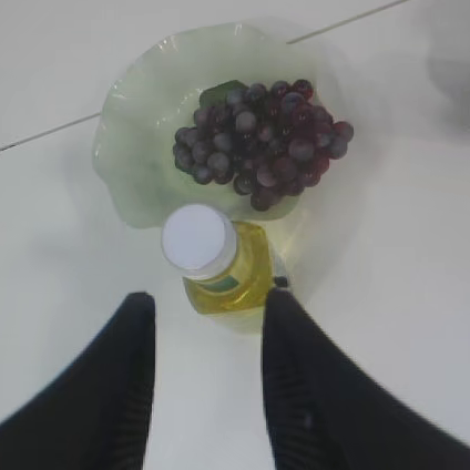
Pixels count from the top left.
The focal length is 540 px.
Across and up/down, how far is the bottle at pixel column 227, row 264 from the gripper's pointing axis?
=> right by 0.5 inches; down by 3.0 inches
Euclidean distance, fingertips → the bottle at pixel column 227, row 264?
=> approx. 7.5 inches
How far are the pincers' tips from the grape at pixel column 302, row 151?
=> approx. 12.1 inches
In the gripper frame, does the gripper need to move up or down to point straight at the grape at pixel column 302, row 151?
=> down
